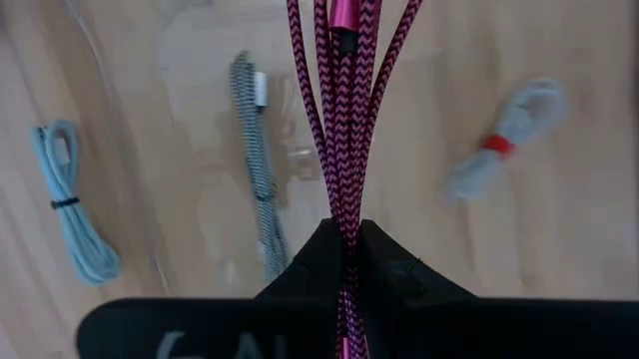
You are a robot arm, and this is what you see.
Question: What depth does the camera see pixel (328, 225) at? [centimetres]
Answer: About 9.8 centimetres.

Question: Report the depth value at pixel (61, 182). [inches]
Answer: Roughly 8.0 inches.

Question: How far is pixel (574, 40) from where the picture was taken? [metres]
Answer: The camera is 0.286 metres from pixel (574, 40).

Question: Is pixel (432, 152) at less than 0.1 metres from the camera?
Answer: no

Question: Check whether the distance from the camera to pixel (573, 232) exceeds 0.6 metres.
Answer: no

